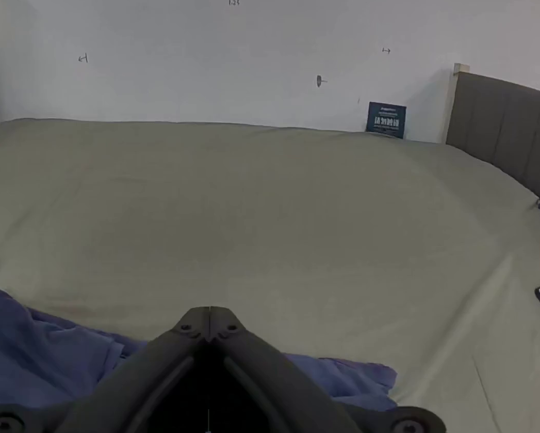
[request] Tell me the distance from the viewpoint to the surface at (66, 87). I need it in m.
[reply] 0.963
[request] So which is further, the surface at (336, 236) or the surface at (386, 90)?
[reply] surface at (386, 90)
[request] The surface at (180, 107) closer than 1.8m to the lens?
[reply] yes
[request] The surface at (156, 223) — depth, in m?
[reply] 0.429
